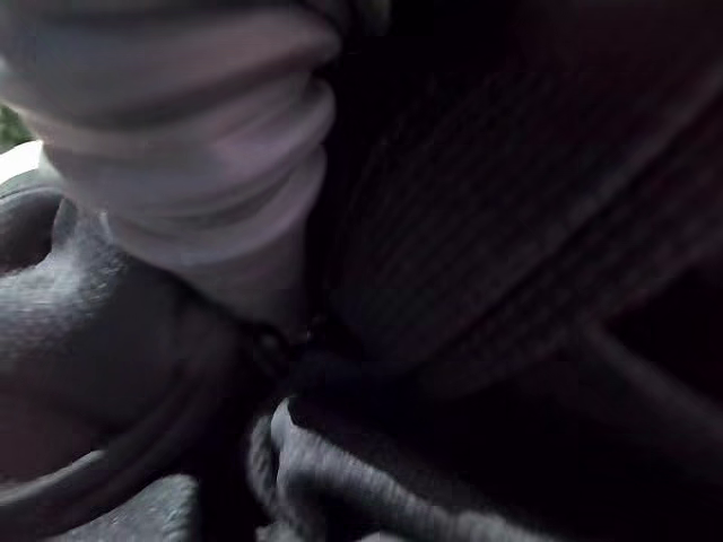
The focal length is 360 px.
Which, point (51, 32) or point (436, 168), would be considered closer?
point (51, 32)

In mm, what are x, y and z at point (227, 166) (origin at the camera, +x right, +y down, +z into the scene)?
(-19, -19, 55)

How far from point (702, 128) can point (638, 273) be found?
24 mm

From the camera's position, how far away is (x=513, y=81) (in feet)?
0.18

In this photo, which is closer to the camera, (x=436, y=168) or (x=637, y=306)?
(x=637, y=306)

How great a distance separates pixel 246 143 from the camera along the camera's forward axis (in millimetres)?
57

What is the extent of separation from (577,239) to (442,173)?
0.93 inches

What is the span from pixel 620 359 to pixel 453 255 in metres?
0.03

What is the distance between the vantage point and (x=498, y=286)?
0.201 feet

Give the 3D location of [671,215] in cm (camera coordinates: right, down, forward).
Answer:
(5.2, -1.2, 5.8)

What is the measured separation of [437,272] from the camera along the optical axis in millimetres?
65

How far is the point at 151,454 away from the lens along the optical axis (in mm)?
65

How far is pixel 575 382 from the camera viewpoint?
46mm

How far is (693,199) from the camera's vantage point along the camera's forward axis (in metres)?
0.06

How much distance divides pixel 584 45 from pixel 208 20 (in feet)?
0.19

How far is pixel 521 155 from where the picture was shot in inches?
2.23

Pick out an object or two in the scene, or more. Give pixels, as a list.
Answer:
- dark cloth (136,340)
